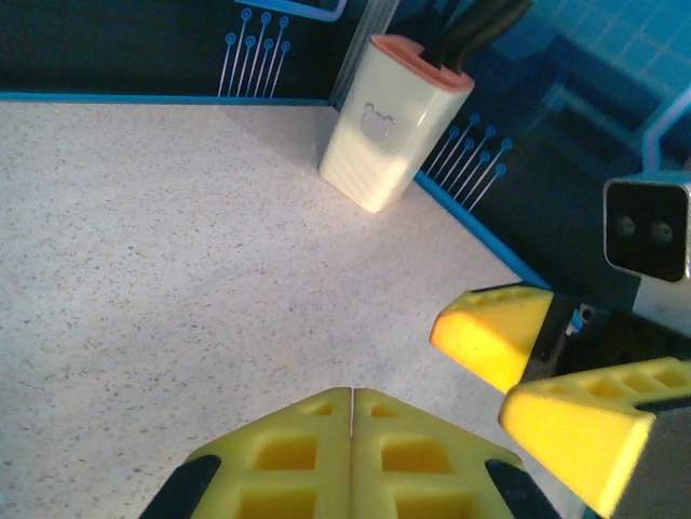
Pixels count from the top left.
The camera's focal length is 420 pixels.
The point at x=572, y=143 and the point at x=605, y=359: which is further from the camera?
The point at x=572, y=143.
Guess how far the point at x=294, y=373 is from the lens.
About 379 mm.
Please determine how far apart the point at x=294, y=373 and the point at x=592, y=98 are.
About 568 mm.
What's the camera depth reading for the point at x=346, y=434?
About 70 mm.
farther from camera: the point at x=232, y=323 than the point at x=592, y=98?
No.
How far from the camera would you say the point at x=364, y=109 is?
About 551 mm.
